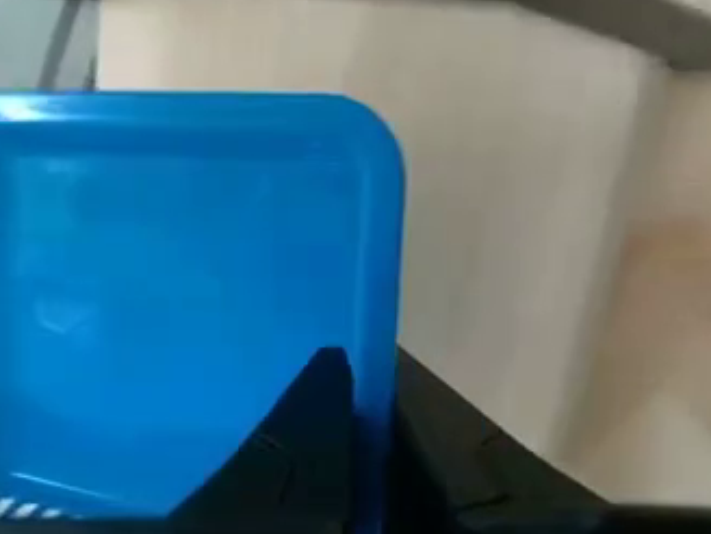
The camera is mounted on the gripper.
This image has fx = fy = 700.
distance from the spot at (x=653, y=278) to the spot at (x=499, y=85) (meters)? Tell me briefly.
The distance is about 0.069 m.
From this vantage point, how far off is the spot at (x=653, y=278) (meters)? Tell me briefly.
Estimated at 0.197 m.
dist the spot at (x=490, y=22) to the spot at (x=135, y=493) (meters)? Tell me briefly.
About 0.147 m.
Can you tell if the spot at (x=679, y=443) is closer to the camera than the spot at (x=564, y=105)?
no
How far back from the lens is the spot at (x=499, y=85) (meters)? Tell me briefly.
The spot at (x=499, y=85) sits about 0.173 m away.
